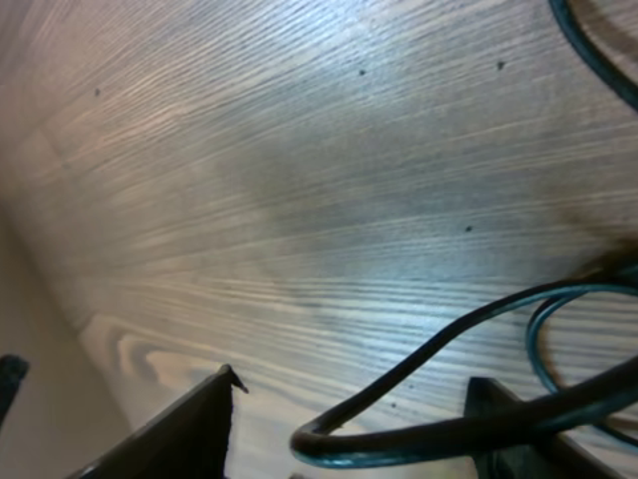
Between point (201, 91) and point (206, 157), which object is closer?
point (201, 91)

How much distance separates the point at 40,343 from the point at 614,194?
2.365ft

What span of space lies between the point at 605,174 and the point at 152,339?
18.73 inches

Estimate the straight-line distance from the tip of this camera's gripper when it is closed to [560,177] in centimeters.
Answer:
13.0

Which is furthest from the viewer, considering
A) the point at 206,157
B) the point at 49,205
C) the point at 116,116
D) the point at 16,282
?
the point at 16,282

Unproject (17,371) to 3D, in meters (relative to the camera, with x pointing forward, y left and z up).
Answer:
(0.247, 0.163, -0.072)

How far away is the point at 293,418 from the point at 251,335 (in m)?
0.087

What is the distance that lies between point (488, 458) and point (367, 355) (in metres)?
0.211

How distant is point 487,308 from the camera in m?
0.212

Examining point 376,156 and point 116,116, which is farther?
point 116,116

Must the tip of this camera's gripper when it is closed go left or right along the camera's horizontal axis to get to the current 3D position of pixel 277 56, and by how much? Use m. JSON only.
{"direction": "left", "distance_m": 0.029}

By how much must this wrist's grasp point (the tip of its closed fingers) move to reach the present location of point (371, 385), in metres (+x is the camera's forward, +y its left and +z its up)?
(0.183, -0.027, -0.060)

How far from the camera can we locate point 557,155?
0.164 m

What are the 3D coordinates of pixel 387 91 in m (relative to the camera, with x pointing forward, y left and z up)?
(0.198, -0.032, 0.069)

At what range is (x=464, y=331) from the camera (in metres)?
0.230

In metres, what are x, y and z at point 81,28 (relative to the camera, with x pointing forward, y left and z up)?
(0.326, 0.172, 0.153)

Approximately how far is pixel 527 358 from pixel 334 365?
144 mm

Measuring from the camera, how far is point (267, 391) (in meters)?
0.393

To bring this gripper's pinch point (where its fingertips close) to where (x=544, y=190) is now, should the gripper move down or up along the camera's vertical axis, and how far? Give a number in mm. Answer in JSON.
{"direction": "up", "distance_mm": 55}

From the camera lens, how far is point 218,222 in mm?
325

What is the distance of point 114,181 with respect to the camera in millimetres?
394

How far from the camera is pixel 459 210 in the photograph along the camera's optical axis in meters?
0.201

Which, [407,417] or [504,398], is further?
[407,417]

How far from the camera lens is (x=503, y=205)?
18.7 cm

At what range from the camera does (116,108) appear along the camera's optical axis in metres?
0.342

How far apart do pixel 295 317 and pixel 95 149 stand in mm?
235

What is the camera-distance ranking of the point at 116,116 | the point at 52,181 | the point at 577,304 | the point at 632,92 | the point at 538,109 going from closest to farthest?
the point at 632,92
the point at 538,109
the point at 577,304
the point at 116,116
the point at 52,181
